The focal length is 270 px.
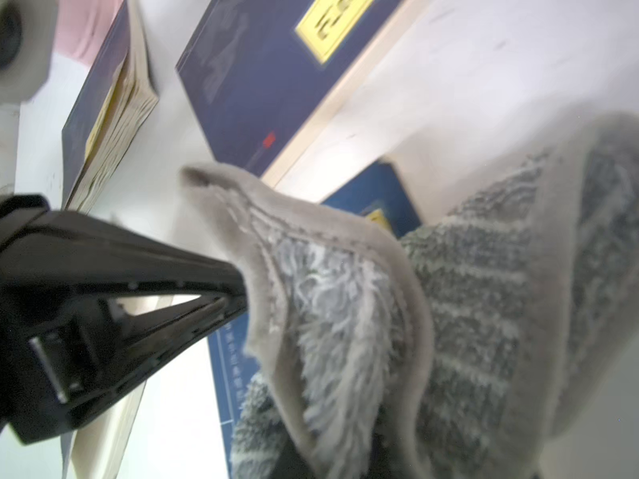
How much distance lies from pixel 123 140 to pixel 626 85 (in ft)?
0.976

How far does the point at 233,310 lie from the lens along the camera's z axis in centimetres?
12.5

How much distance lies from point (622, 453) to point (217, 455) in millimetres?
166

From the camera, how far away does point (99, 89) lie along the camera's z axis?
0.257 metres

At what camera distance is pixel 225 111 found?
0.502 feet

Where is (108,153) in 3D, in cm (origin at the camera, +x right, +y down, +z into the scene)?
(-18.2, -7.0, 23.6)

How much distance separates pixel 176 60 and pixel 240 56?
7.6cm

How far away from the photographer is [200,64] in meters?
0.170

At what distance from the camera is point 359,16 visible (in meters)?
0.110

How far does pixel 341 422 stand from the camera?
6.3 centimetres

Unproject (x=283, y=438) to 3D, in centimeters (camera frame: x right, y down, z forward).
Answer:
(-1.0, 5.0, 7.3)

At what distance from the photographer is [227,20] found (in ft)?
0.516

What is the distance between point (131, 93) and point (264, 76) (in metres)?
0.137

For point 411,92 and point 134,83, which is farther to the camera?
point 134,83

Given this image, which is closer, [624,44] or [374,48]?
[624,44]

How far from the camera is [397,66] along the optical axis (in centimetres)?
10.5

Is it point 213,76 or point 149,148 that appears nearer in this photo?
point 213,76

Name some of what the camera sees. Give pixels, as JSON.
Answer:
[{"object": "fluffy grey cloth", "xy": [441, 310]}]
